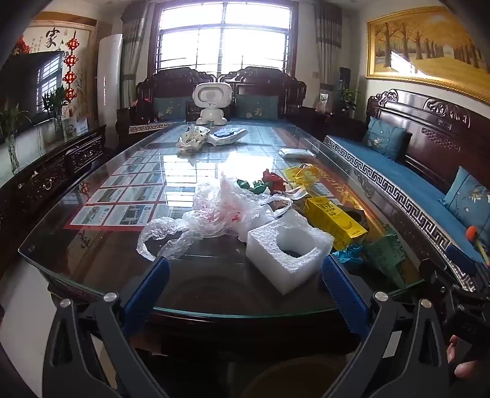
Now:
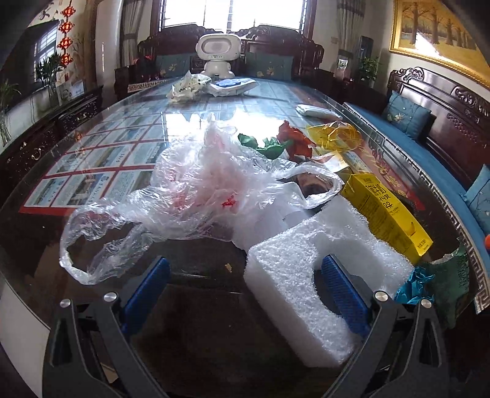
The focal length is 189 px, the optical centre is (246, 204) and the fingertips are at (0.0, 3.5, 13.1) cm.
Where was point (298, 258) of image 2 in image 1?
[269, 234]
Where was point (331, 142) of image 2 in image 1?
[298, 179]
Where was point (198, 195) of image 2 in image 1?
[220, 214]
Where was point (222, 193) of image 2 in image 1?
[232, 213]
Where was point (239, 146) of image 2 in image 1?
[239, 188]
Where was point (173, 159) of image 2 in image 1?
[203, 196]
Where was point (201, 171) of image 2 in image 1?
[219, 202]
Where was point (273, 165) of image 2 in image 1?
[258, 197]
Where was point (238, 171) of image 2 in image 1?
[239, 202]
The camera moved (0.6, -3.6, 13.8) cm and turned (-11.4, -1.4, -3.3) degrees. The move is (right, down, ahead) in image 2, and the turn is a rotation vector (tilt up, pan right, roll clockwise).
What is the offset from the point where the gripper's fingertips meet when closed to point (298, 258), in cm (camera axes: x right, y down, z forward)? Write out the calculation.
Same point in image 1: (269, 234)
Lens distortion: small
Without the rotation = (269, 234) rotated by (11.4, 1.4, 3.3) degrees = (273, 198)
Parallax in y = 198 − 258 = -60 px
Pixels from centre = 198 − 204 = -6 px
Depth = (focal length × move down − pixels from centre × move ahead) ÷ parallax = (189 × (-3.6) − (-6) × 13.8) ÷ (-60) = (-680.4 − (-82.8)) ÷ (-60) = -597.6 ÷ (-60) = 10.0 cm
Right of the camera ≈ 2.9 cm
Down from the camera ≈ 3.0 cm
From the fingertips = (right, down, depth) − fingertips = (2.9, 3.0, 10.0) − (0.0, 3.5, 13.1) = (2.9, -0.5, -3.1) cm
Between the fingers? maybe
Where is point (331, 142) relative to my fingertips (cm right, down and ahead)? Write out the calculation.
Same point in image 1: (298, 179)
Lens distortion: too large to triangulate
Depth by eye ≈ 26.7 cm
Right of the camera ≈ 13.5 cm
Down from the camera ≈ -9.8 cm
From the fingertips = (right, down, depth) − fingertips = (13.5, -9.8, 26.7) − (0.0, 3.5, 13.1) = (13.5, -13.3, 13.6) cm
Between the fingers? no
